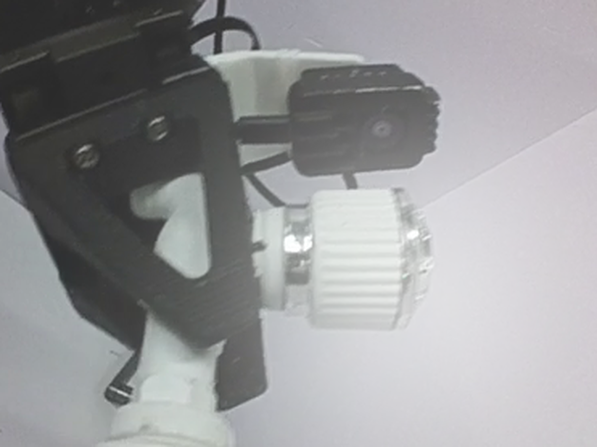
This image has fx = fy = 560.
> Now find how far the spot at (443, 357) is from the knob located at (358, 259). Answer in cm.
A straight line from the knob located at (358, 259) to the spot at (443, 357) would be 68.7 cm long.
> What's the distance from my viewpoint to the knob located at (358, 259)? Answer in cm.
Looking through the camera, the knob located at (358, 259) is about 13.2 cm away.
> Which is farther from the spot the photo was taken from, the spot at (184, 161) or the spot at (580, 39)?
Depth comparison of the spot at (184, 161) and the spot at (580, 39): the farther is the spot at (580, 39).
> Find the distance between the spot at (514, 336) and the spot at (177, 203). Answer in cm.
The distance separating the spot at (514, 336) and the spot at (177, 203) is roughly 69.4 cm.
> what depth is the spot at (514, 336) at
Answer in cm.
The distance between the lens and the spot at (514, 336) is 72.9 cm.
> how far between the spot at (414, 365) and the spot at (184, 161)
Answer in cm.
The real-world distance between the spot at (414, 365) and the spot at (184, 161) is approximately 69.8 cm.
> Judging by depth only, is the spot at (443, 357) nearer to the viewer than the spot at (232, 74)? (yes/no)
No
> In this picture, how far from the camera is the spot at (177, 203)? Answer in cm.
From where the picture was taken, the spot at (177, 203) is about 14.3 cm away.
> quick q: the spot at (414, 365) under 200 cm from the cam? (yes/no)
Yes
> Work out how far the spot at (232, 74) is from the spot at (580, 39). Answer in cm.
A string stretched from the spot at (232, 74) to the spot at (580, 39) would measure 77.5 cm.
